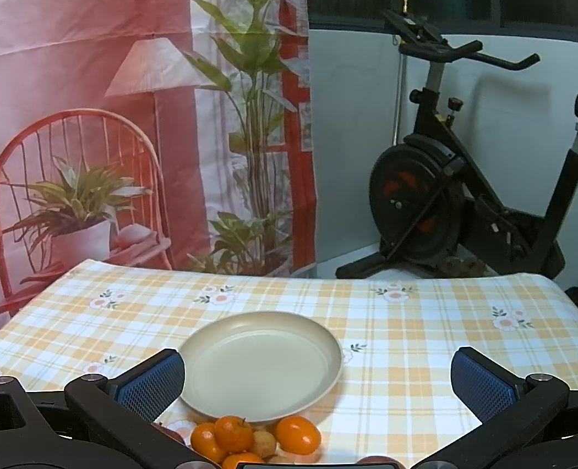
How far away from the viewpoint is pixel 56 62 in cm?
66.9

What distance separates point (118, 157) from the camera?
82.7cm

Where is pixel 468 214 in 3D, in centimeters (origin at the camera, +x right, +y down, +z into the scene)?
(62.2, -7.4, 133.4)

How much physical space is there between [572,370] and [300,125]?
96.4 cm

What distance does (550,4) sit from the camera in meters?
1.128

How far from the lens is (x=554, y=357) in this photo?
42.0cm

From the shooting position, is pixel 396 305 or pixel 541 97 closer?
pixel 396 305

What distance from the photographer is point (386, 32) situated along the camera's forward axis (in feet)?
5.344

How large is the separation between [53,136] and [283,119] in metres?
0.626

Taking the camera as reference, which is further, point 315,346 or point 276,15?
point 276,15

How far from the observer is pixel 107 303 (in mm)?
629

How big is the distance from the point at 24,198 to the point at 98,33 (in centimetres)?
36.4

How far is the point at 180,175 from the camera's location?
3.127 ft

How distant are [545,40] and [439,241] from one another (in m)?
0.855

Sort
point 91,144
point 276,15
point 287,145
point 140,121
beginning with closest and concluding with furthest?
point 91,144 < point 140,121 < point 276,15 < point 287,145

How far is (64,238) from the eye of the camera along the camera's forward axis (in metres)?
0.779

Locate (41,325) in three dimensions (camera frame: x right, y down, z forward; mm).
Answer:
(-406, 141, 568)

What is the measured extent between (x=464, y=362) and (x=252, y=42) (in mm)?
1029

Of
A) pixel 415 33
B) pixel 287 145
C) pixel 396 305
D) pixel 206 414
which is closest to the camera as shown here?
pixel 206 414

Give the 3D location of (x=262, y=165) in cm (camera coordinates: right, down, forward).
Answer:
(-7.4, -18.8, 111.3)

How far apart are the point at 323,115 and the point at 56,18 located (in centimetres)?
116.2

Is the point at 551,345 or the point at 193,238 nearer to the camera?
the point at 551,345
